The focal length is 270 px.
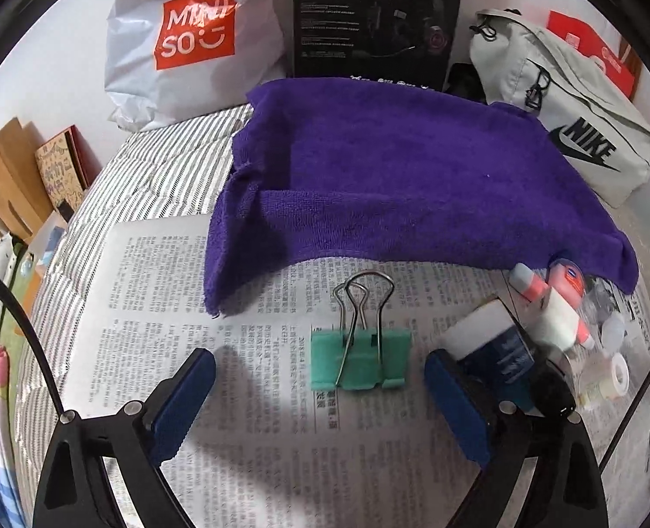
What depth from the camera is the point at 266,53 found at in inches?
9.32

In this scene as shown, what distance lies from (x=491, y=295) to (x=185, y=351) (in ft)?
0.557

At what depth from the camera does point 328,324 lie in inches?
4.92

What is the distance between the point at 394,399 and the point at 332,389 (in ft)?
0.092

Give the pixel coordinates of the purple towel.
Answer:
(391, 174)

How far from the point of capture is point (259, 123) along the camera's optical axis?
0.175 metres

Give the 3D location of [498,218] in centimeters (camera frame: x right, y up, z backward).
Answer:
(9.3, 2.6, -12.0)

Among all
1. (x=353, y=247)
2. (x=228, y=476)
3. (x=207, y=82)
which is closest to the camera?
(x=228, y=476)

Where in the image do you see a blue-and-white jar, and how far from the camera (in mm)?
[491,344], 89 mm

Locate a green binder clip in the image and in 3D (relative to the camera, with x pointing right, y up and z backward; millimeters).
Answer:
(360, 357), at (15, -38, -104)

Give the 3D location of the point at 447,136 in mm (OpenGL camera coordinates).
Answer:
(126, 133, -233)

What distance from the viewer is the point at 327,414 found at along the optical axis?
10.0cm

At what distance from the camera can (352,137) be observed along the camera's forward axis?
216 millimetres

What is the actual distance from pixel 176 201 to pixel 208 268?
10.5 centimetres

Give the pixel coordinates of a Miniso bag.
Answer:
[191,39]

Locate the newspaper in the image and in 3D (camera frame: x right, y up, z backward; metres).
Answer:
(151, 305), at (-0.096, -0.022, -0.124)

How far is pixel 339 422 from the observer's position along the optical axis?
98mm

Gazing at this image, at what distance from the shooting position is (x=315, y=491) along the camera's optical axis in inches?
3.11

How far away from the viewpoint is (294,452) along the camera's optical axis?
9.0cm

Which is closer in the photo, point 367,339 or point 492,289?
point 367,339

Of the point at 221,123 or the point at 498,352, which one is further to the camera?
the point at 221,123

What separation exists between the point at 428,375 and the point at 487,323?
0.034 m
